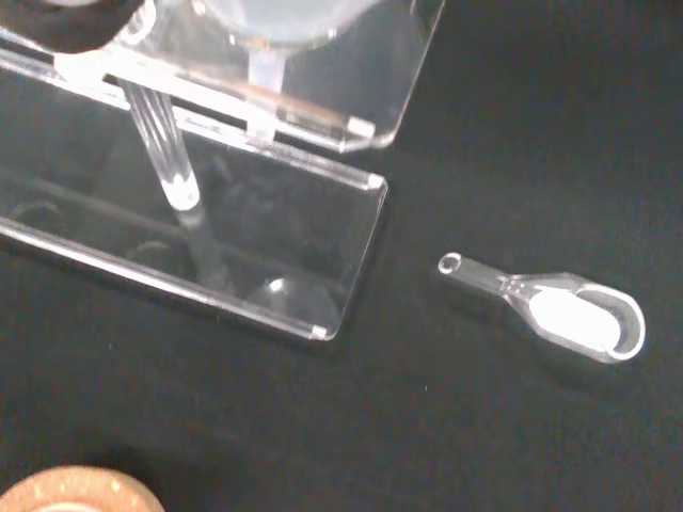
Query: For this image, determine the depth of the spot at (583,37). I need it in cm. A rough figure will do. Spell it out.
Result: Forty centimetres.
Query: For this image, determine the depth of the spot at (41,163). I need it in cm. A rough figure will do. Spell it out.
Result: Thirty-five centimetres.
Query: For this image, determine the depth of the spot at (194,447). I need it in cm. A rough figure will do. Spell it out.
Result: Thirty centimetres.
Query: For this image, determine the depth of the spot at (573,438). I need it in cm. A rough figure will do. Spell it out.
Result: Thirty-two centimetres.
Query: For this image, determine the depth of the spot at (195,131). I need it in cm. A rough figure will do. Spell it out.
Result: Thirty-six centimetres.
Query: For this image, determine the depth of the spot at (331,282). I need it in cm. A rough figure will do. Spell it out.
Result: Thirty-four centimetres.
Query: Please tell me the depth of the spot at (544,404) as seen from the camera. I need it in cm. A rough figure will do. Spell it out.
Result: Thirty-two centimetres.
